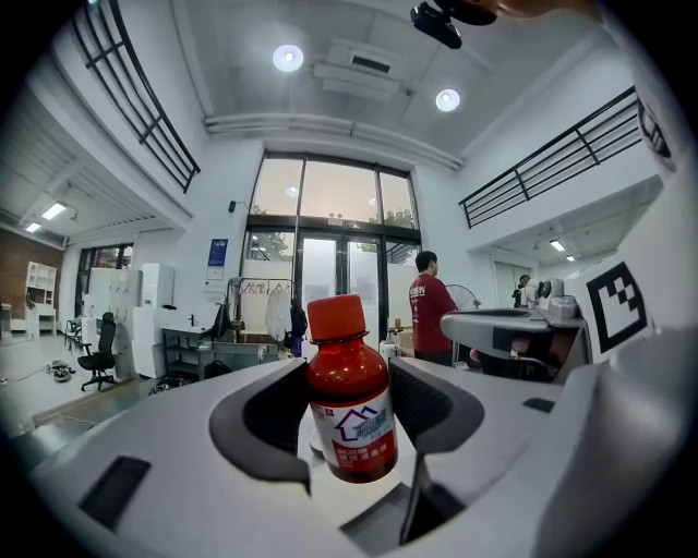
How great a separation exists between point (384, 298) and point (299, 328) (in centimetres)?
164.0

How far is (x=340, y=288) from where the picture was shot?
115.06 inches

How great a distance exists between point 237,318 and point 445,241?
13.842 feet

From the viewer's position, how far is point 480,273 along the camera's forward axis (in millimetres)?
3410

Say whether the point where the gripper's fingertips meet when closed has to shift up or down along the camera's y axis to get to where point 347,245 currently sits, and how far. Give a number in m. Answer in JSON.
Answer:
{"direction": "up", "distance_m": 0.684}

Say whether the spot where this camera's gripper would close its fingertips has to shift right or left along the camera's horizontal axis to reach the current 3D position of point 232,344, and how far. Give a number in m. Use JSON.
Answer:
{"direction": "left", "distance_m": 1.439}

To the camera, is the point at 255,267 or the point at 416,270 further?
the point at 416,270

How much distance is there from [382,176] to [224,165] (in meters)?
3.469

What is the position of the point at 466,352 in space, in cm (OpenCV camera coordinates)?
(211.0, 130.5, 242.5)

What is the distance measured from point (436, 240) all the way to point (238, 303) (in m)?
3.907

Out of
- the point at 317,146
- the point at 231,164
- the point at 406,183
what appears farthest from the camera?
the point at 406,183

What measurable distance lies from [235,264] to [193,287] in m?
0.784

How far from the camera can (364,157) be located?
3316 mm

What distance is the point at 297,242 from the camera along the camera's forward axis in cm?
281.6

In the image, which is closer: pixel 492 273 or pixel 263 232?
pixel 263 232

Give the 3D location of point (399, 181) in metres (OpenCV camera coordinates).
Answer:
(1.305, -2.438, 3.666)

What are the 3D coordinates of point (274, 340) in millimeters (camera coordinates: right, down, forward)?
(-1173, 992, 2453)

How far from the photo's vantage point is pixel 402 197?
11.802ft

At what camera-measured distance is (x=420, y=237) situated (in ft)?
11.232

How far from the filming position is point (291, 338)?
220.0 cm

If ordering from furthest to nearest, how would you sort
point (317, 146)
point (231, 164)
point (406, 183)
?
1. point (406, 183)
2. point (317, 146)
3. point (231, 164)

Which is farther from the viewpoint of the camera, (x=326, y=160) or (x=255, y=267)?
(x=326, y=160)

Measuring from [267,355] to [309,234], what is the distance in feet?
6.889

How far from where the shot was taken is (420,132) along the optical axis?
323.5cm

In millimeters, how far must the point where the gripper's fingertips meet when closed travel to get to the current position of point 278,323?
2434

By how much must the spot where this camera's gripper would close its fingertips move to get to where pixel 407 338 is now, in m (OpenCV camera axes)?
(0.968, 0.911, 2.406)

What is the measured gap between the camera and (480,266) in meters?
3.441
